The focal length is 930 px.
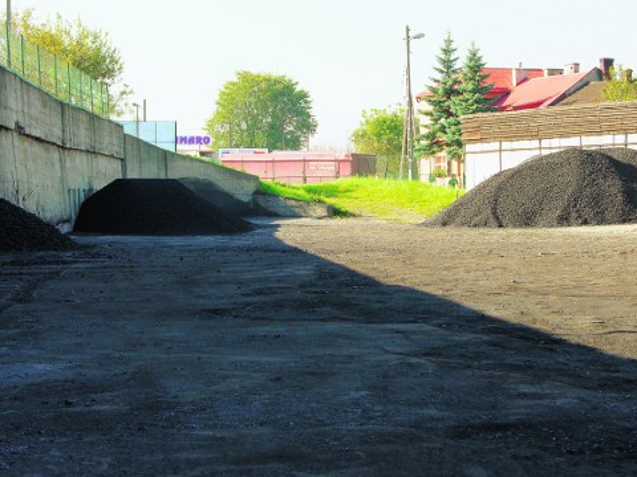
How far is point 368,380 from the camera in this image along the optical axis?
5.55 m

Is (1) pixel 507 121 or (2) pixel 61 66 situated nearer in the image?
(2) pixel 61 66

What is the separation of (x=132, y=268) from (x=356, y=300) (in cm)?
514

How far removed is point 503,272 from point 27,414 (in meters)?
9.49

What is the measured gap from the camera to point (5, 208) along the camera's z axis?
17.2 m

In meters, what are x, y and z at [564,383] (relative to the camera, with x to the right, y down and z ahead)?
(1.45, 0.86, 5.52)

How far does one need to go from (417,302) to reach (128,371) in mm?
4504

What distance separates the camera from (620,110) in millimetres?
34489

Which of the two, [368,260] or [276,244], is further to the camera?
[276,244]

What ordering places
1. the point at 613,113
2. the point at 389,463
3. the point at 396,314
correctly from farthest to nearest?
the point at 613,113, the point at 396,314, the point at 389,463

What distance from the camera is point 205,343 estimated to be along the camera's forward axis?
22.9 feet

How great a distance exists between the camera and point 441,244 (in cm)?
2002

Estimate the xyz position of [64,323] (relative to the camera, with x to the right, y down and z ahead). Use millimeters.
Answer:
(-2203, 742, 7987)

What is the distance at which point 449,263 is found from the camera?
1502cm

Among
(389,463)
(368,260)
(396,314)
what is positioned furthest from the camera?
(368,260)

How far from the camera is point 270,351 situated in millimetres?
6606

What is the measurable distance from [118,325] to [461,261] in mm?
8349

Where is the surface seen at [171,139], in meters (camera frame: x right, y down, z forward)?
(-9.18, -6.19, 57.85)

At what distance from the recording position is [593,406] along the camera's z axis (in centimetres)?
491

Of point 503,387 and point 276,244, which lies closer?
point 503,387

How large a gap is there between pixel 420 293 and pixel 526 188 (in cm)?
1928

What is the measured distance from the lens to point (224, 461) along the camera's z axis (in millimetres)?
3828

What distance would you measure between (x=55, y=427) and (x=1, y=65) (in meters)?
15.0
